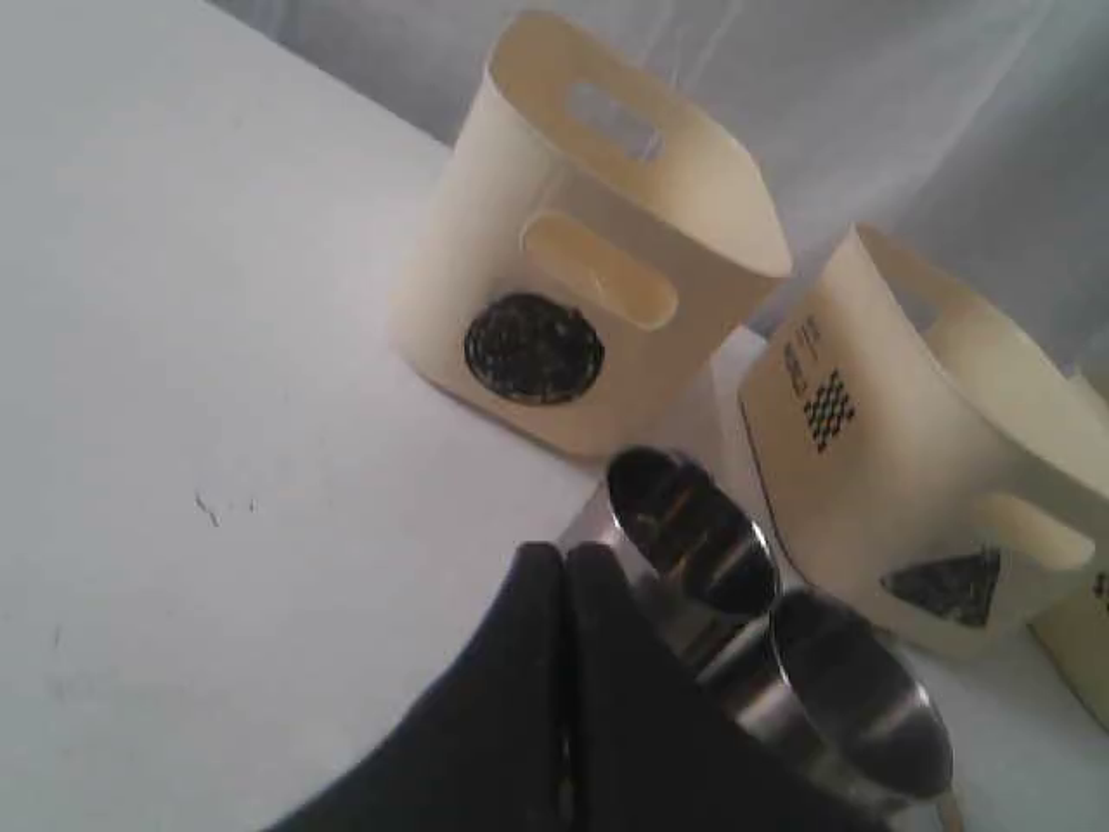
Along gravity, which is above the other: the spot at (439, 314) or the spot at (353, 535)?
the spot at (439, 314)
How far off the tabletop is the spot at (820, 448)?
6.3 cm
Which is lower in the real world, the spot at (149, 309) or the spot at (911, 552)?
the spot at (149, 309)
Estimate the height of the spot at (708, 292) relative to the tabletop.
12.7 cm
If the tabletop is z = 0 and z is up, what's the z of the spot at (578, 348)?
6.7 cm
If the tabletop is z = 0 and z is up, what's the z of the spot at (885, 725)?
4.7 cm
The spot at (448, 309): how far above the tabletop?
4.8 cm
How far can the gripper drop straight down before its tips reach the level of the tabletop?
16.9 cm
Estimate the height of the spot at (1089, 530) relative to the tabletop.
12.3 cm
